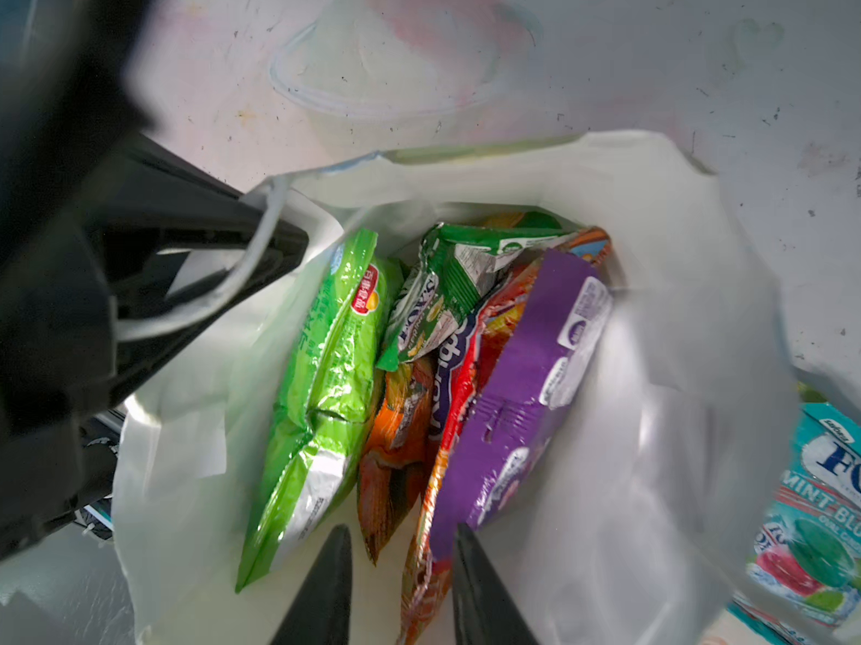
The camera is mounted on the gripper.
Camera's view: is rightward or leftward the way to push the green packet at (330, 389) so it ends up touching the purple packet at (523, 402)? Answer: rightward
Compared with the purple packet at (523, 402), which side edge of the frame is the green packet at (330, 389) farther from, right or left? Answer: right
